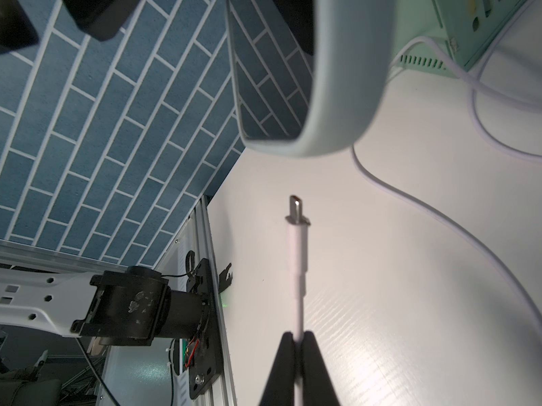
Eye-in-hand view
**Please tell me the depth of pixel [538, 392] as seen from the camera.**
10.2 centimeters.

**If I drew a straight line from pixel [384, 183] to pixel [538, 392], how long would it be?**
15.6 centimeters.

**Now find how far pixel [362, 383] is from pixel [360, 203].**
14.3 centimeters.

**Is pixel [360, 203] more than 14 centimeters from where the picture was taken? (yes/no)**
Yes.

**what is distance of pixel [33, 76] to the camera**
40.7 centimeters.

